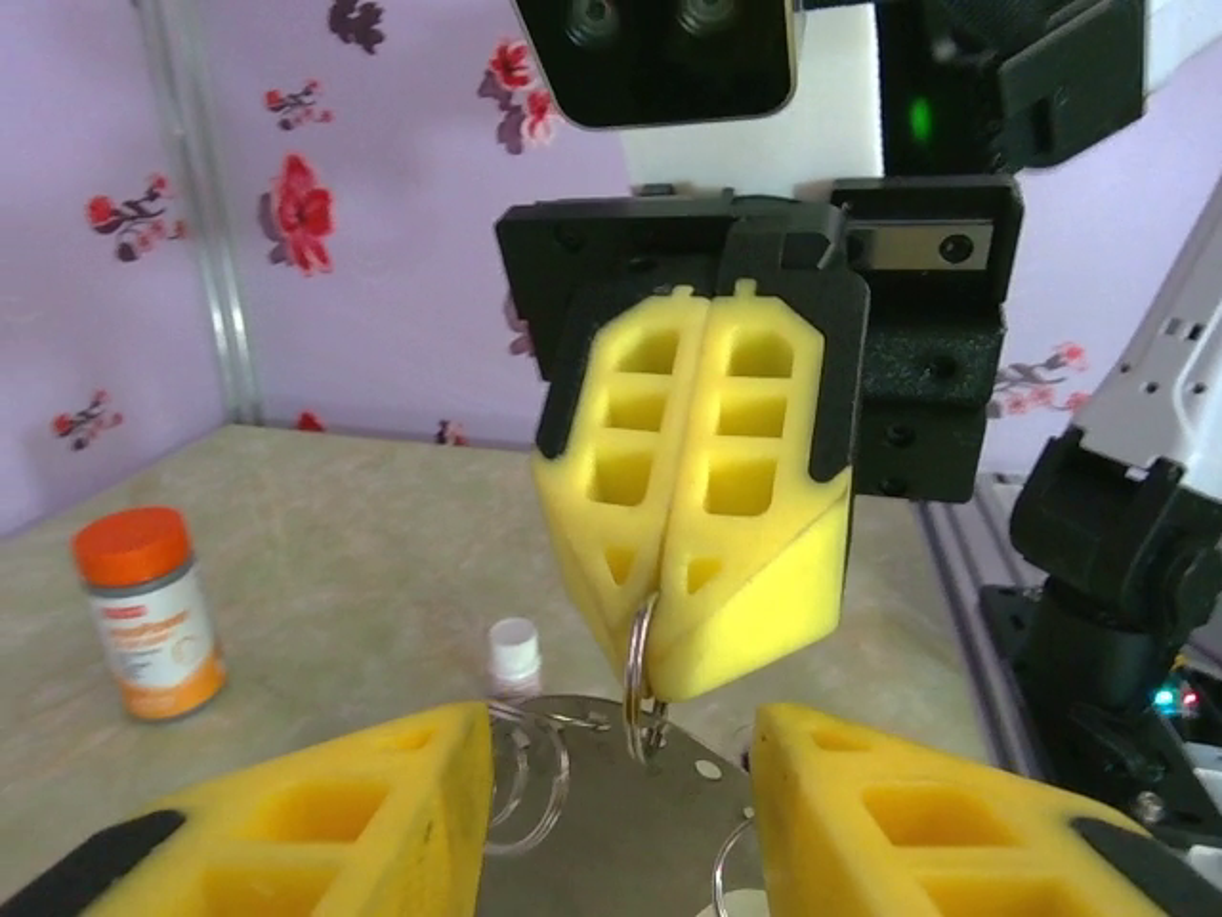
longest extent of the pill bottle at x=134, y=554 = 11.4 cm
depth reading for the pill bottle at x=134, y=554 = 37.0 cm
